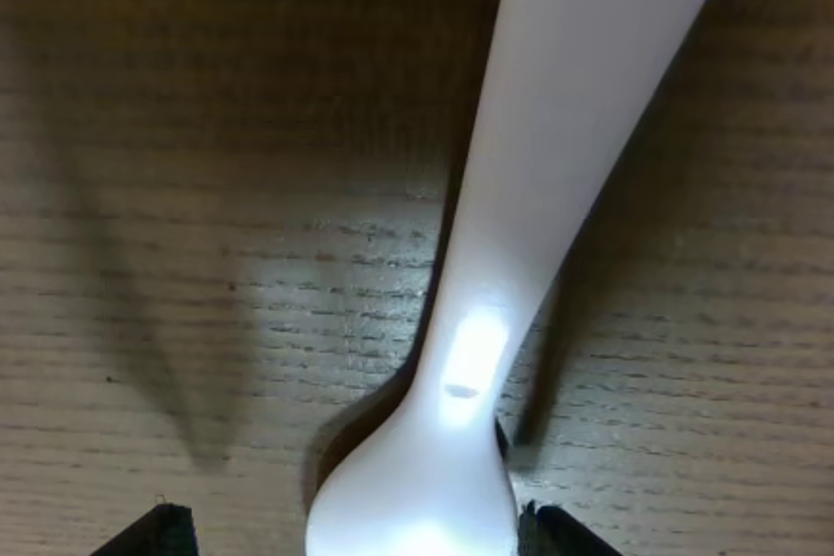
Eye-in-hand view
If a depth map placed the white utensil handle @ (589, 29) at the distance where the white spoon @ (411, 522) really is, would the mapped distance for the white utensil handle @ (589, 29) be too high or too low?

too high

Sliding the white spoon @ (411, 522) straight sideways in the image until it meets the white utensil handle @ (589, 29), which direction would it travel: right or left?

right

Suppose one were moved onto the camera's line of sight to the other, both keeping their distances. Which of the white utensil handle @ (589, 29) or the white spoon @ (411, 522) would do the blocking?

the white utensil handle

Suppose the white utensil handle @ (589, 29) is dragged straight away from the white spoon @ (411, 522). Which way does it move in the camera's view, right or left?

right

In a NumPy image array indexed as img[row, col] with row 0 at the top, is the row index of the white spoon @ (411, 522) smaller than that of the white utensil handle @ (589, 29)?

no

